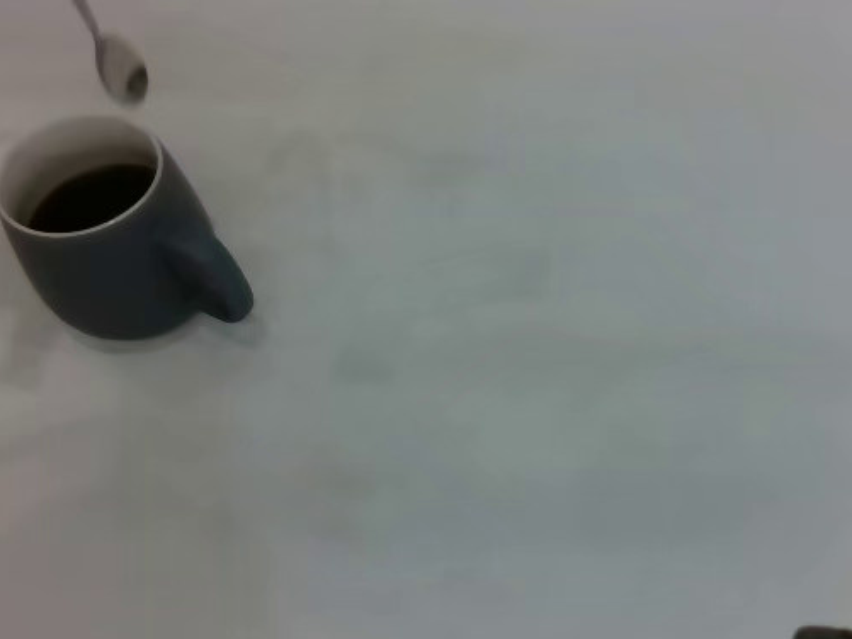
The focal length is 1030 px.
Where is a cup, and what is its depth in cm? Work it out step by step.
Pixel: (101, 238)
Opposite edges: (35, 286), (194, 192)
Span in pixels = √((194 - 35)² + (286 - 192)²) = 185 px
Physical span ≈ 9.6 cm
Distance from the camera = focal length · physical span / span in pixels = 1030 · 9.6 / 185 = 53.4 cm
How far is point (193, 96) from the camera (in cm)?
65.9
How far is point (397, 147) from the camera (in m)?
0.641
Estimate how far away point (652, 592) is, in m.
0.502
